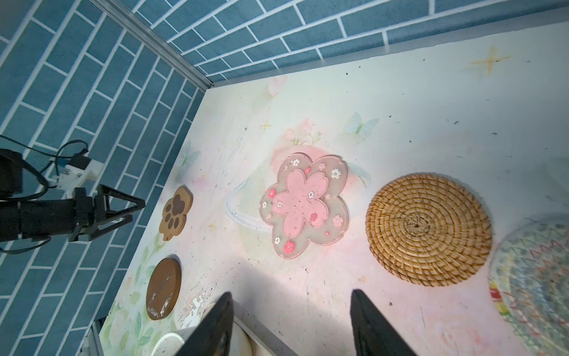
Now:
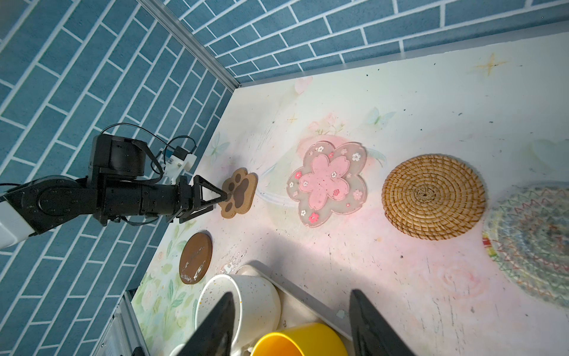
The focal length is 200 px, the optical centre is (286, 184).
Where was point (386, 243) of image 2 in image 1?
[371, 285]
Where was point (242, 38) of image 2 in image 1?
[207, 32]
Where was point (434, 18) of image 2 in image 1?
[421, 4]
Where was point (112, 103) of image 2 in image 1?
[56, 113]
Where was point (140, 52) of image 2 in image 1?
[87, 52]
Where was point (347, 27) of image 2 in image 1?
[322, 17]
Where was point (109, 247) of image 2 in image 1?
[68, 277]
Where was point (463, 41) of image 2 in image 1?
[456, 31]
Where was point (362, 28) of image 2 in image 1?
[339, 17]
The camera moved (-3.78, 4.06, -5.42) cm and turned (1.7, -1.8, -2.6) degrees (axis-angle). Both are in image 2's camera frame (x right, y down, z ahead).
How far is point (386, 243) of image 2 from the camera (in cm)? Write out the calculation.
Match in image 1: (371, 285)
Lens distortion: small, but non-square pixels can throw off triangulation
Estimated depth: about 26.9 cm
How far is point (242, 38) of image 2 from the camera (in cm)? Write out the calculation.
Match in image 1: (207, 32)
Lens distortion: small, but non-square pixels can throw off triangulation
Estimated depth: about 53.0 cm
